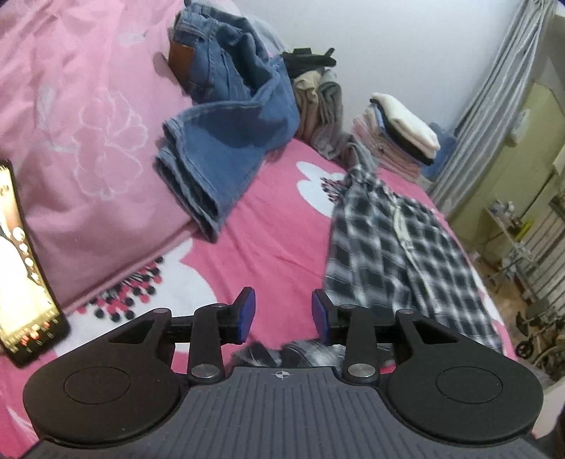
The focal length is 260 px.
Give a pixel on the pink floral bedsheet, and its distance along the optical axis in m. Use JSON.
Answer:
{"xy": [268, 240], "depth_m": 0.340}

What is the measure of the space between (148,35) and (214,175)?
233mm

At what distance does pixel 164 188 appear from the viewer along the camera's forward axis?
24.4cm

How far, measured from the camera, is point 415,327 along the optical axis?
8.4 cm

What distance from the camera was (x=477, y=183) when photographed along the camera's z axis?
1590 millimetres

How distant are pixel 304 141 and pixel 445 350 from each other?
27.22 inches

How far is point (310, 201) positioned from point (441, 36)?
1.834 m

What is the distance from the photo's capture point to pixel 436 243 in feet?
1.759

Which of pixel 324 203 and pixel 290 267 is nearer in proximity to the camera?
pixel 290 267

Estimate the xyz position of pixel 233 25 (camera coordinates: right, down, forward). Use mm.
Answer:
(-84, -339, 328)

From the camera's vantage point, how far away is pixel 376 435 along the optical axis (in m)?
0.038

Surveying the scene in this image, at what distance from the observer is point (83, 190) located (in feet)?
0.557

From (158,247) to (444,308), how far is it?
436 mm

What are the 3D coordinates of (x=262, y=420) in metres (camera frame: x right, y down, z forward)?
(-0.005, 0.040, 0.045)

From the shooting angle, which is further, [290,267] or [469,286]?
[469,286]

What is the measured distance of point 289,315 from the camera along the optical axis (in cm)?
27.0

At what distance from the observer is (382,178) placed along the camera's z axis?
72.8 cm

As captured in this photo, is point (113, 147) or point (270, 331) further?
point (270, 331)
